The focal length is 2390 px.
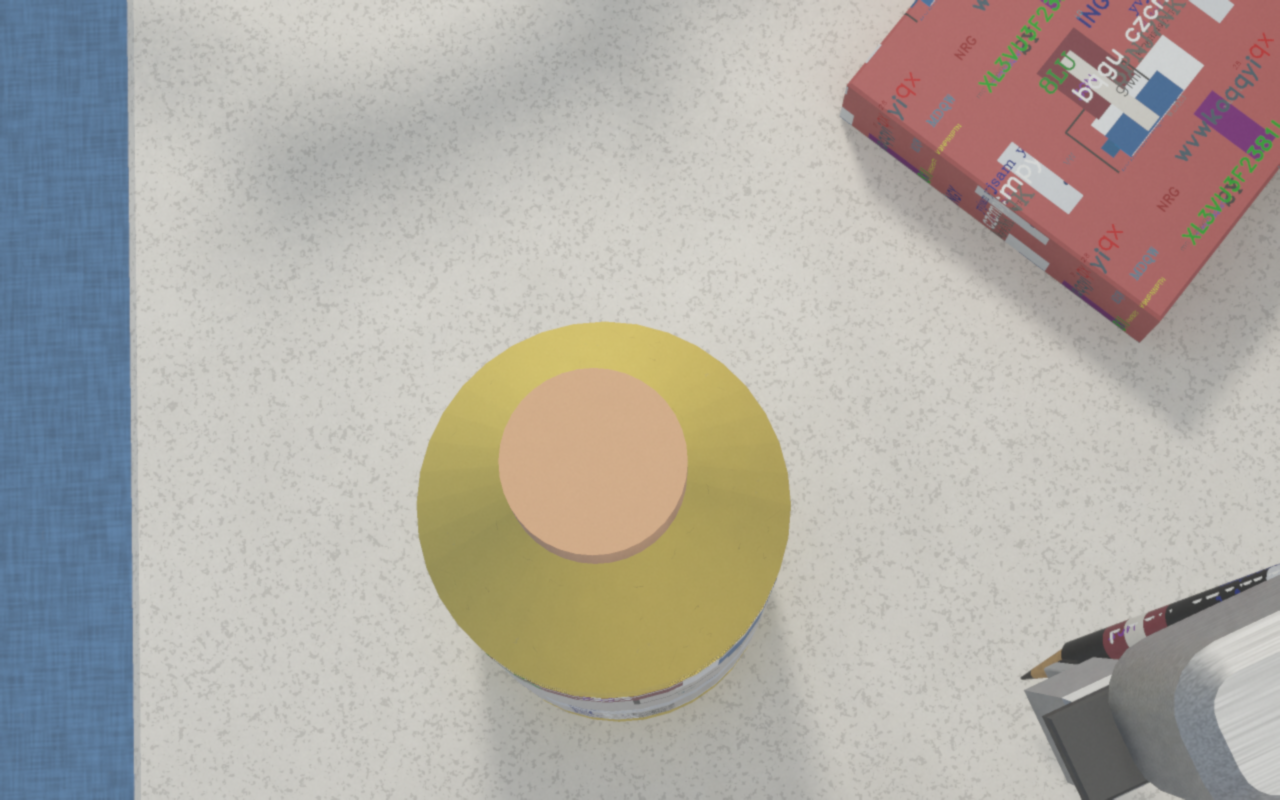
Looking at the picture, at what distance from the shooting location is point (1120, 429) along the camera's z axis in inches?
21.92

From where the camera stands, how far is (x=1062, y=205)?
53.9 centimetres

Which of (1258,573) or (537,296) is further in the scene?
(537,296)

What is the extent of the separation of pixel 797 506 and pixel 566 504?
184 mm

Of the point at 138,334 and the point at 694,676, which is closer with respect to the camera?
the point at 694,676

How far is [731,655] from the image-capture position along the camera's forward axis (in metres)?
0.474

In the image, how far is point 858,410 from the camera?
558mm

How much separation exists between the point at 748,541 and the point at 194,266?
0.662ft

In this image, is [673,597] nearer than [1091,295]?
Yes

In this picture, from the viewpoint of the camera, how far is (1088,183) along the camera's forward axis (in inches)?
21.25

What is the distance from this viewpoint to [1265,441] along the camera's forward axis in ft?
1.823

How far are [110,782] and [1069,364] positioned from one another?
0.911 m

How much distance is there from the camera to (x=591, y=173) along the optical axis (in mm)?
569

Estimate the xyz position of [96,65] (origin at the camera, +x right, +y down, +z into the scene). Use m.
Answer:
(-0.323, -0.199, 1.421)

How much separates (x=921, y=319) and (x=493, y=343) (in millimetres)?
101

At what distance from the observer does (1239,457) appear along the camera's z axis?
1.821 ft

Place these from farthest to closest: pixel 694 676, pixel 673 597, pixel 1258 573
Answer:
pixel 1258 573, pixel 694 676, pixel 673 597

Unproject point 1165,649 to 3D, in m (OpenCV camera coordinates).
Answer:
(0.072, 0.034, 0.327)

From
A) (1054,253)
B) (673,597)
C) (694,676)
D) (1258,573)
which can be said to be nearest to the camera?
(673,597)

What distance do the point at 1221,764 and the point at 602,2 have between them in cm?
32.0

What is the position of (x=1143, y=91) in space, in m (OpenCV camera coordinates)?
(0.114, -0.070, 0.543)

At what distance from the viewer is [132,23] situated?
22.76 inches

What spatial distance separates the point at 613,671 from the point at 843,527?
0.144m
